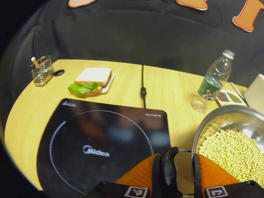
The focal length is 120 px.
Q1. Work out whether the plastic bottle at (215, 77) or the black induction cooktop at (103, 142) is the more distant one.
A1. plastic bottle

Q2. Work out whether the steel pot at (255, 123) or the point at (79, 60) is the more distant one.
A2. point at (79, 60)

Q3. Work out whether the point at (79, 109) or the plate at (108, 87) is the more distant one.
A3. plate at (108, 87)

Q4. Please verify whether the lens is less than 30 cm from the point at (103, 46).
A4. Nope.

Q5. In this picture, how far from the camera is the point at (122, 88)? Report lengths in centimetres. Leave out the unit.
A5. 42.2

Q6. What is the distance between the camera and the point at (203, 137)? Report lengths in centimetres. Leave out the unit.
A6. 17.6

